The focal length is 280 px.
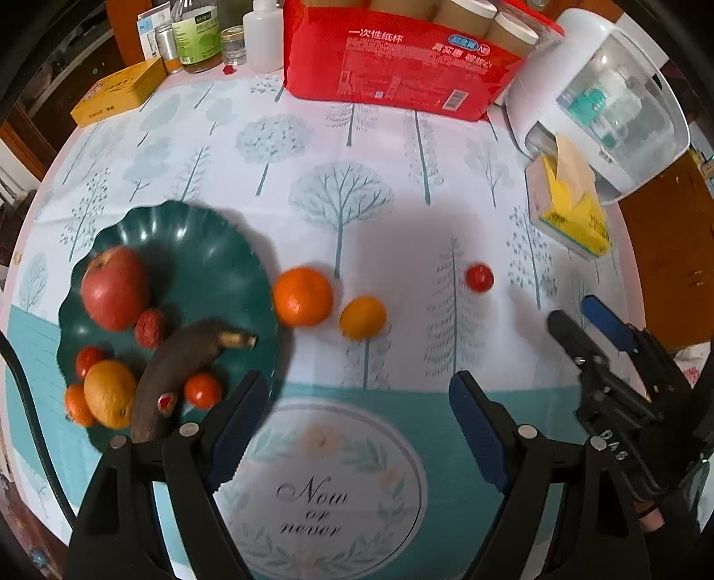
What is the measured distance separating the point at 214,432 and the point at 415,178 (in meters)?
0.284

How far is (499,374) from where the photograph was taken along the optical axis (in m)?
0.234

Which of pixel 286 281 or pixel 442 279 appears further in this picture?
pixel 442 279

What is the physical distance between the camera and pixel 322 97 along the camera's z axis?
270 mm

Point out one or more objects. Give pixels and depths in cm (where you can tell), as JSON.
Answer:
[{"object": "white clear-lidded case", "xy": [615, 111]}, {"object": "small red tomato", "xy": [479, 277], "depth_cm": 23.1}, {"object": "yellow box", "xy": [118, 89]}, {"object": "brown banana", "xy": [178, 370], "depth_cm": 16.2}, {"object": "dark green plate", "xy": [209, 249], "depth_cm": 20.3}, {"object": "apple", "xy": [115, 287]}]

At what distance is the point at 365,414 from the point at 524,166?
39.2 cm

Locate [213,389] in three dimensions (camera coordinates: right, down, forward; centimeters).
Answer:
(-10.2, 6.2, 17.2)

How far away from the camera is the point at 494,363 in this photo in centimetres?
23.6

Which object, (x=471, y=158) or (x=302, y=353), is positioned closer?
(x=302, y=353)

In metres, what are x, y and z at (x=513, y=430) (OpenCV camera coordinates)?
(0.052, 0.042, 0.072)

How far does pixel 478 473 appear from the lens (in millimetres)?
209

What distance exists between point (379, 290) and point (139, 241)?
0.229m

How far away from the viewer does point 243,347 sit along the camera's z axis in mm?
194

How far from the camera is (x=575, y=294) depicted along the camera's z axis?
275mm

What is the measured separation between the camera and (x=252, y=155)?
0.245 meters

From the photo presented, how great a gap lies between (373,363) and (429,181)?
20.0 cm

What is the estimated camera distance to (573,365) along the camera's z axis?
252 mm

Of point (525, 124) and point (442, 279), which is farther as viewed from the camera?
point (525, 124)
